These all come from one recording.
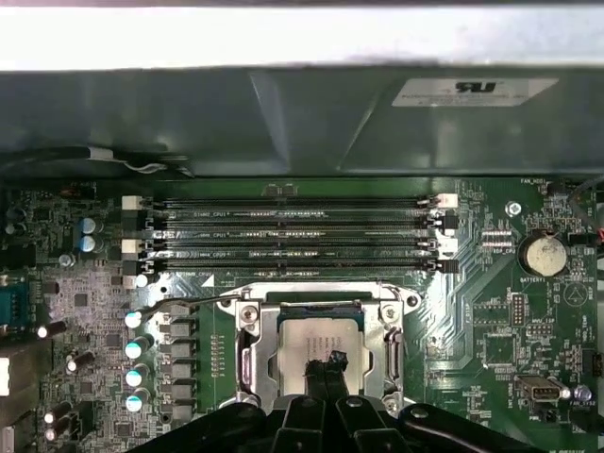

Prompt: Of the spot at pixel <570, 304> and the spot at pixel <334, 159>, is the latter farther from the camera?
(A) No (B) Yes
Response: A

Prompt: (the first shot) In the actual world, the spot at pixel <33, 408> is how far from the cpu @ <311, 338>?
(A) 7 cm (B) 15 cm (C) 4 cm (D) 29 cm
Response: B

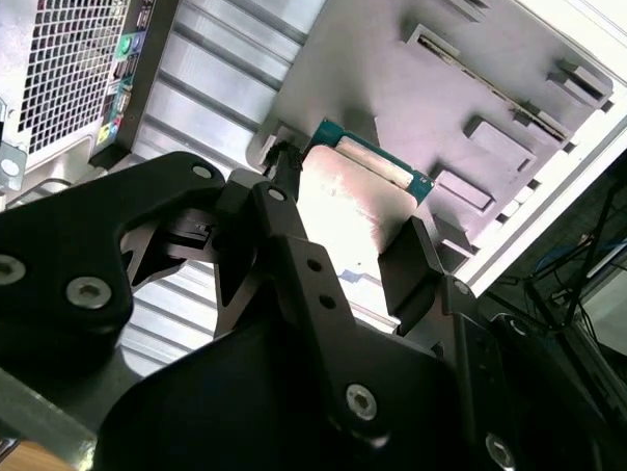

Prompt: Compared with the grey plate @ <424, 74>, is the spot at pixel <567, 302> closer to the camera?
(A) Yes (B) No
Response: B

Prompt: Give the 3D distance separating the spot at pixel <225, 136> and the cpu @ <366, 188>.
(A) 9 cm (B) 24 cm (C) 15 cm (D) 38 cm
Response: B

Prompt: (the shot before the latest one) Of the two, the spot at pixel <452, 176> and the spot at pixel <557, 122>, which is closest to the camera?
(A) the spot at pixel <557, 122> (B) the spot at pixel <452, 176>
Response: A

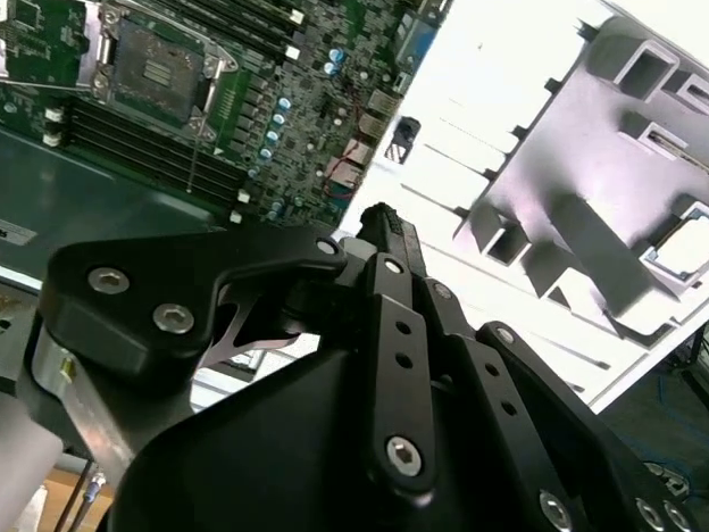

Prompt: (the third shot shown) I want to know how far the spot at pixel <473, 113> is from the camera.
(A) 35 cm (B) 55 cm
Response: A

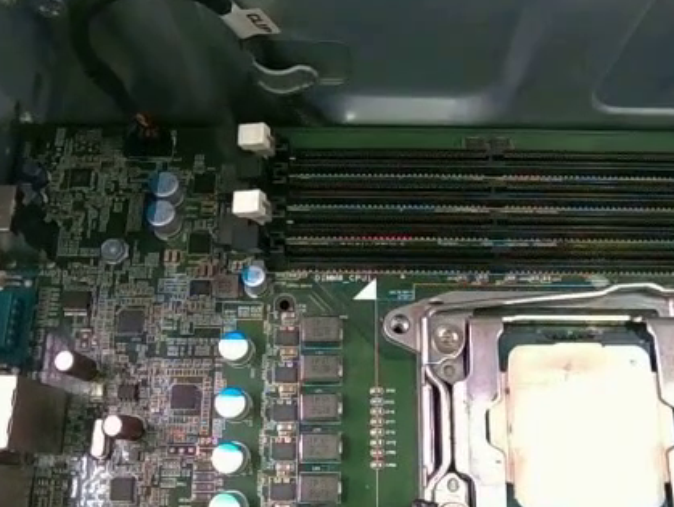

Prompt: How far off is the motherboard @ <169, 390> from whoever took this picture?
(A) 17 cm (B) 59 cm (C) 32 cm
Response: A

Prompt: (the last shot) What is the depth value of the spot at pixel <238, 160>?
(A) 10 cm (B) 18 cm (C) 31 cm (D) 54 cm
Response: B

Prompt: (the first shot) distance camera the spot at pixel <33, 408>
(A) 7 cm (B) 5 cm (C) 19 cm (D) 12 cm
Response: C

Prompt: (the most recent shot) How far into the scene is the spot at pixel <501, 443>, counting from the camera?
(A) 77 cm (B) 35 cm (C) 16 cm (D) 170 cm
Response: C

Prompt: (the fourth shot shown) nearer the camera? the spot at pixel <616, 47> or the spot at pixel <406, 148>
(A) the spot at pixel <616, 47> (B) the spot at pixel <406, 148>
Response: A

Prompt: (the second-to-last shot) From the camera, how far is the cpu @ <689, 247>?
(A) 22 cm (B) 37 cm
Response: B

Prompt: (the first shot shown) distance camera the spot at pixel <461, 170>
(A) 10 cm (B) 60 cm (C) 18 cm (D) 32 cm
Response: C

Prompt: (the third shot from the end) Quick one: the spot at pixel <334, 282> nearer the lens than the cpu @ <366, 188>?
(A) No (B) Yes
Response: B

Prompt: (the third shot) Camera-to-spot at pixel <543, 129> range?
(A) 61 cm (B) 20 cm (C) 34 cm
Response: C

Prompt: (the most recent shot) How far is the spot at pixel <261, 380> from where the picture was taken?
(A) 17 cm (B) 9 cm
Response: A

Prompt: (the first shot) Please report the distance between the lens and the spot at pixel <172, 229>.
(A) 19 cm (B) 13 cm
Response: A

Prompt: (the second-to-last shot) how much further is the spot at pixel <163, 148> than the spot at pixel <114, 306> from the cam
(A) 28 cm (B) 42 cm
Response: A

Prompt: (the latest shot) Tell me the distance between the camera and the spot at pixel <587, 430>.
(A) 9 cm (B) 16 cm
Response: B

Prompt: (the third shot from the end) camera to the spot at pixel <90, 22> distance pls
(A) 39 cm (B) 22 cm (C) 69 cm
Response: B

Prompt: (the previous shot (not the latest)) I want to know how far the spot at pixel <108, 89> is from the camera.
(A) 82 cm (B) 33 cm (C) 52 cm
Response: B

